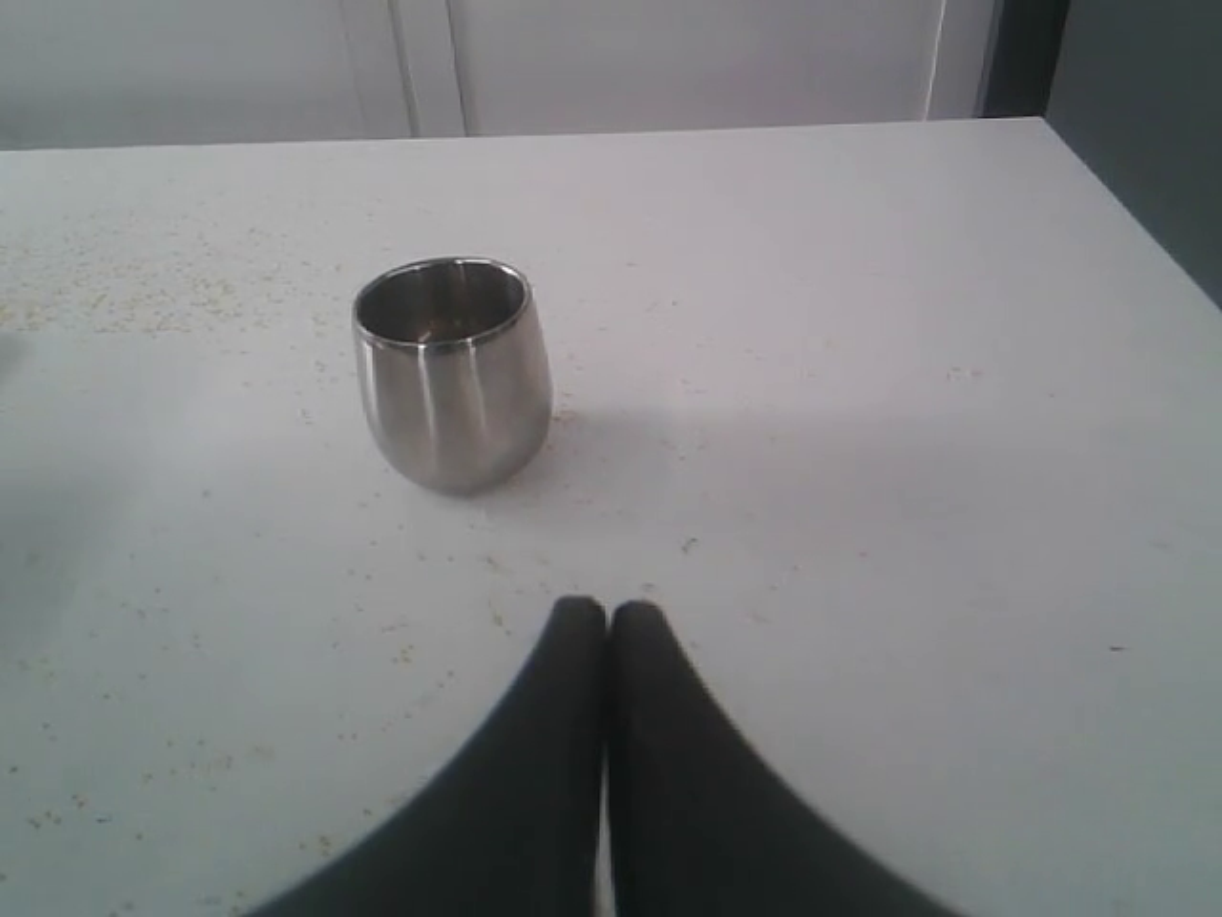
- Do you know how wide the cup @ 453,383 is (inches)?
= 2.9
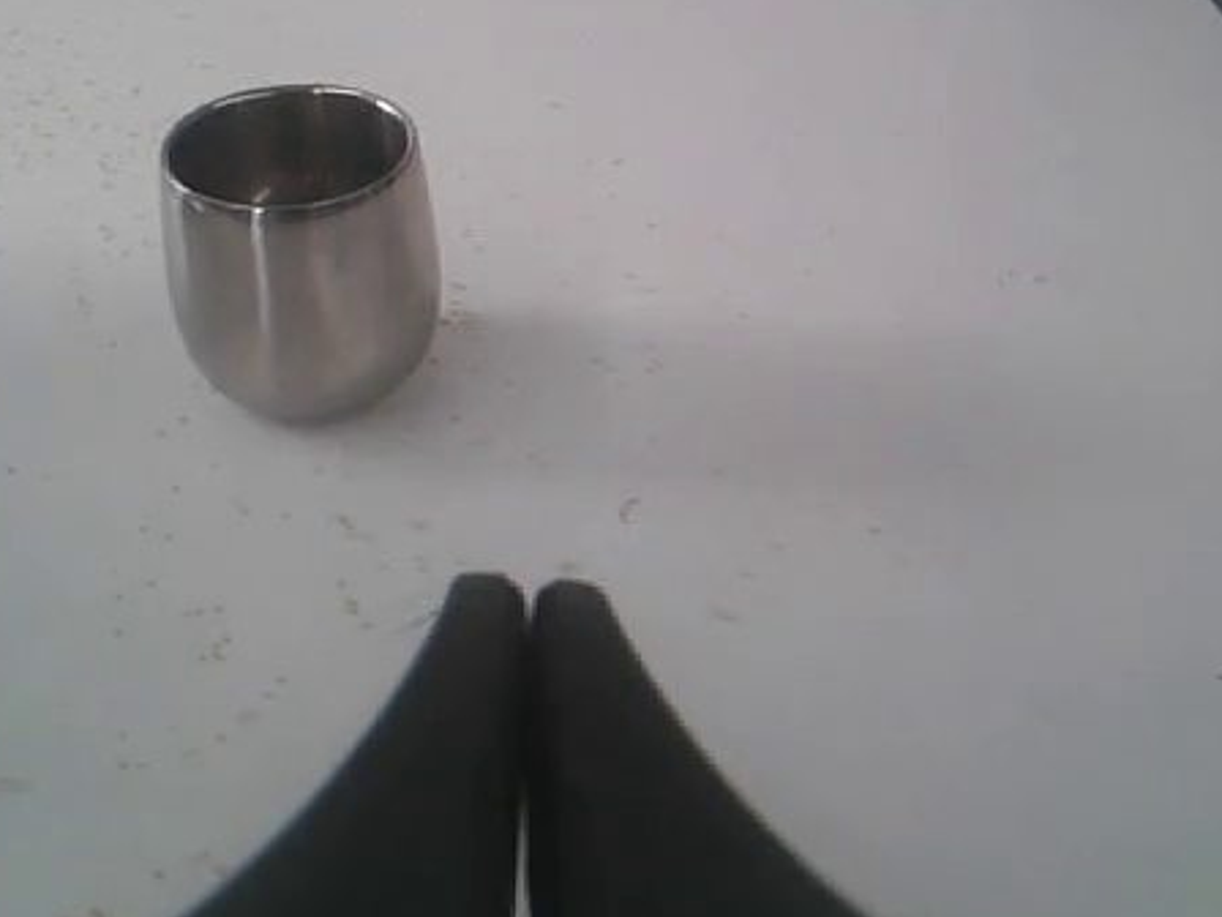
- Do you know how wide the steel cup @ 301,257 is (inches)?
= 2.9
